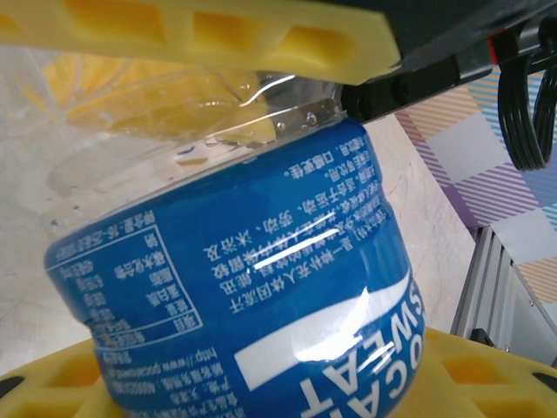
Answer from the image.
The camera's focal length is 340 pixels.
**Question:** I'm trying to tell which is farther from the camera, the spot at pixel (467, 337) or the spot at pixel (404, 30).
**Answer:** spot at pixel (467, 337)

**Question:** I'm trying to tell which is farther from the camera, the spot at pixel (110, 225) or the spot at pixel (453, 218).
**Answer:** spot at pixel (453, 218)

**Question:** I'm trying to tell which is farther from the camera, the spot at pixel (471, 217) or the spot at pixel (459, 348).
**Answer:** spot at pixel (471, 217)

